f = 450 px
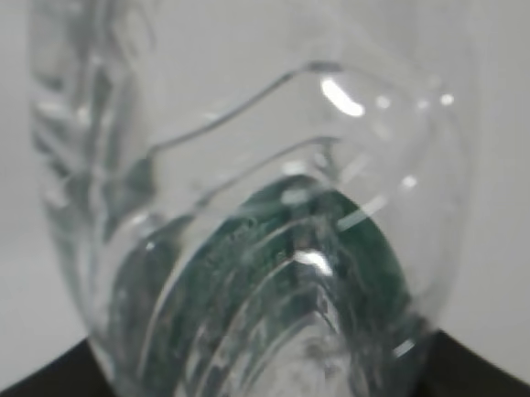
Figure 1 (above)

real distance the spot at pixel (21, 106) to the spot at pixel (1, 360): 6.8 inches
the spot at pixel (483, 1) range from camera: 16.0 inches
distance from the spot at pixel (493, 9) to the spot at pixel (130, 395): 17.7 inches
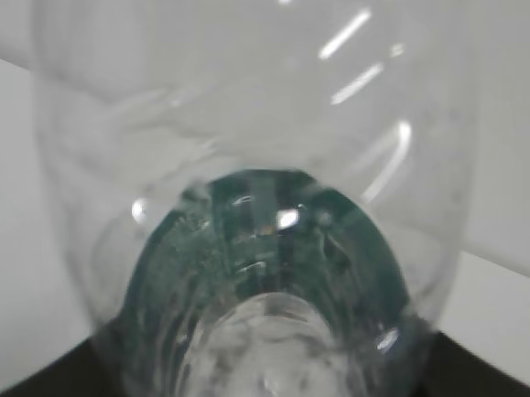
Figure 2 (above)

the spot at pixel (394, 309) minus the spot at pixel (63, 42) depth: -11.3 inches
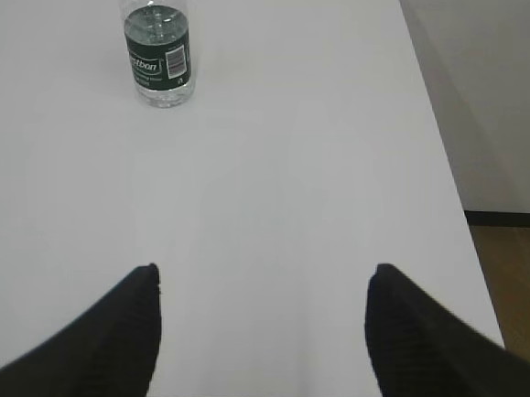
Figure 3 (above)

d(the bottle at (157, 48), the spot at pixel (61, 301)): 9.0 inches
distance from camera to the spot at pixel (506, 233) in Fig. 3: 52.3 inches
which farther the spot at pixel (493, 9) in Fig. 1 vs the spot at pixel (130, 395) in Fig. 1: the spot at pixel (493, 9) in Fig. 1
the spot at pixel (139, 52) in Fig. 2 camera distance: 14.7 inches
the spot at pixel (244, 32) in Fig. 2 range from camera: 14.1 inches
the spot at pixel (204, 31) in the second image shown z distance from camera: 14.2 inches
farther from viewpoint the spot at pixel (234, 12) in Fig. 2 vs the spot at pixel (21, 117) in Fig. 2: the spot at pixel (21, 117) in Fig. 2
